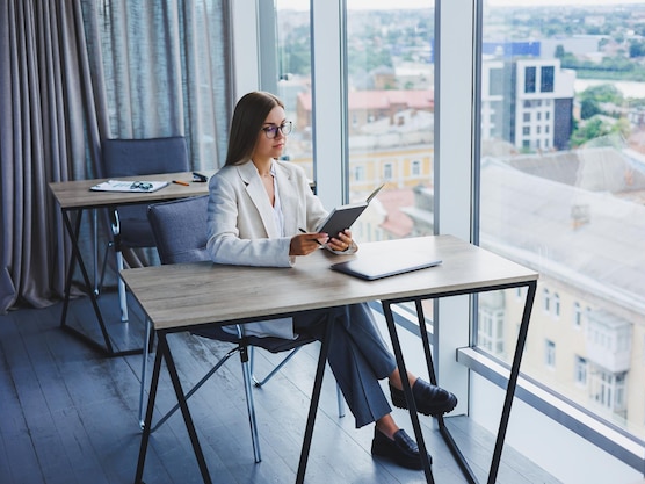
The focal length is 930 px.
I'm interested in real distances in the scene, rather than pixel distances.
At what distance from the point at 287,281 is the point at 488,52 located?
1.20 m

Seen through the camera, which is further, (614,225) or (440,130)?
(440,130)

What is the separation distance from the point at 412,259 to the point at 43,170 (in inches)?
113

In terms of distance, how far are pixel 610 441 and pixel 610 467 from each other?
3.5 inches

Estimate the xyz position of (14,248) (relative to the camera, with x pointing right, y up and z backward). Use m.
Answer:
(-1.68, -0.04, -5.08)

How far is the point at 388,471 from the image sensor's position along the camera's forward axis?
304 centimetres

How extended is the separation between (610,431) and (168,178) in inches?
102

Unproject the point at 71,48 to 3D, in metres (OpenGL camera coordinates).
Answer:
(-1.36, 1.05, -5.05)

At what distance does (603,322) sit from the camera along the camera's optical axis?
280 cm

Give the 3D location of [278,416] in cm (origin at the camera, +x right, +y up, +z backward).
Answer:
(-16, -66, -350)

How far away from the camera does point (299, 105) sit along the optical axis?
5.14 metres

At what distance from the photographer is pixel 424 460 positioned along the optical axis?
2.72 meters

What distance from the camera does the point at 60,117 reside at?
5059 mm

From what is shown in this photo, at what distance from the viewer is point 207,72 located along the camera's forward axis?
5.43 metres

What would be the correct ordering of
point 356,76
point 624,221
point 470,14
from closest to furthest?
1. point 624,221
2. point 470,14
3. point 356,76

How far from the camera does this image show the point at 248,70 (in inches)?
218

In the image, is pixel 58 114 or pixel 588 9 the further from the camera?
pixel 58 114

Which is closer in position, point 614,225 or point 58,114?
point 614,225

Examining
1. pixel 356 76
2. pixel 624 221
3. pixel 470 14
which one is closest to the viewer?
pixel 624 221

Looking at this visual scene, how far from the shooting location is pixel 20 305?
509 cm

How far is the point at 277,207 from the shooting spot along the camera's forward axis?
3196mm

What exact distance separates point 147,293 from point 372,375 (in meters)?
0.80

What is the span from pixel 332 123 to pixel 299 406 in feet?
5.22
